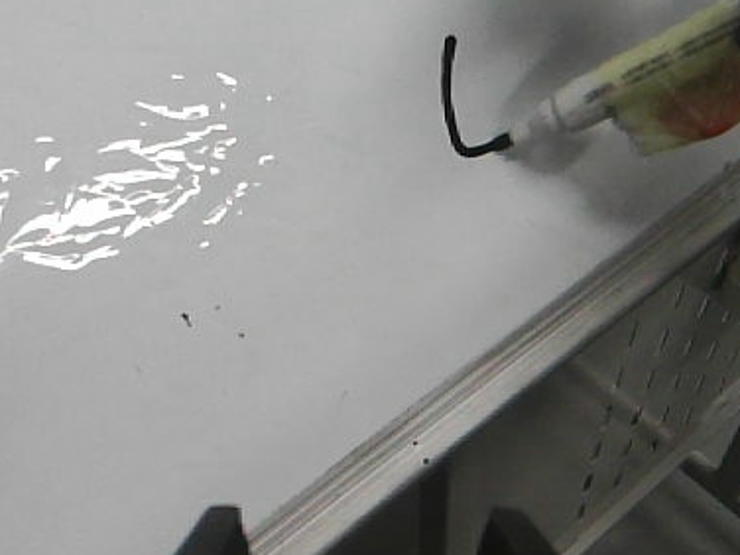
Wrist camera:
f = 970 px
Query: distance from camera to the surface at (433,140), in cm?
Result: 29.9 cm
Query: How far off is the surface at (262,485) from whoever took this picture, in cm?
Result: 27.7 cm
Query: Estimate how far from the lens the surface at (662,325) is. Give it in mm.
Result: 544 mm
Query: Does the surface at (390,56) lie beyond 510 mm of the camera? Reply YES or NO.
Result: NO
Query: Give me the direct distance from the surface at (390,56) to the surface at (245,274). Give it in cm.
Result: 7.9 cm
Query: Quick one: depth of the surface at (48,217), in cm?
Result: 24.3 cm
